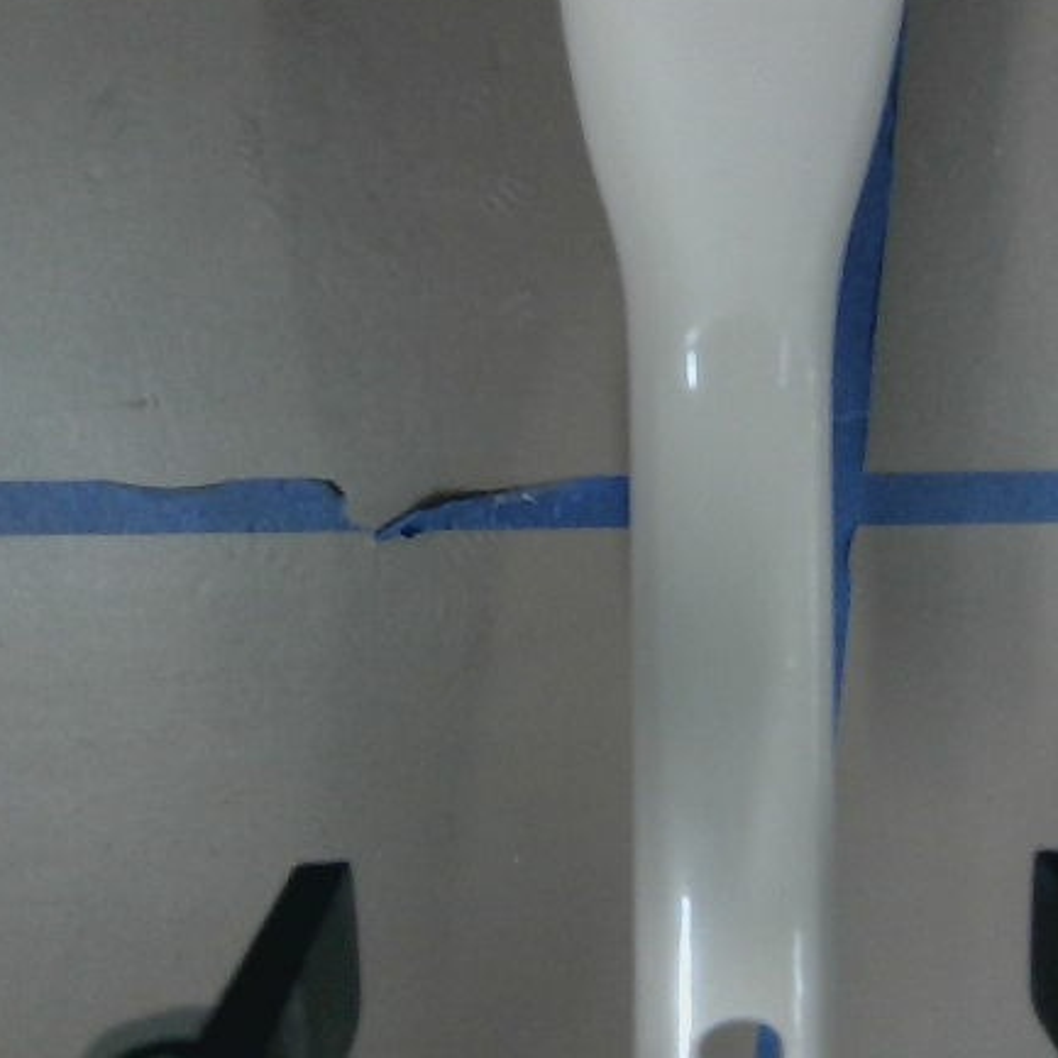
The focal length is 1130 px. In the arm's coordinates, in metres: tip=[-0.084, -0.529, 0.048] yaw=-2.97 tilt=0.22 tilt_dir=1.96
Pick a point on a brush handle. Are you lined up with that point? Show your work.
Brush handle: pixel (729, 8)
Spot straight below the gripper: (685, 884)
Error right in the picture ≈ 0.004 m
Error up in the picture ≈ 0.114 m
Picture right, in the arm's axes = (cos(yaw), sin(yaw)) = (cos(-2.97), sin(-2.97)) = (-0.985, -0.171)
Picture up, in the arm's axes = (-sin(yaw), cos(yaw)) = (0.171, -0.985)
Move = error right · picture right + error up · picture up = 0.004 · (-0.985, -0.171) + 0.114 · (0.171, -0.985) = (0.016, -0.113) m
Goal = tip + move = (-0.084, -0.529) + (0.016, -0.113) = (-0.068, -0.642) m
Distance to move = √(0.016² + (-0.113)²) = 0.114 m
Lined up (within 0.02 m)? 0.114 ≥ 0.02, so no
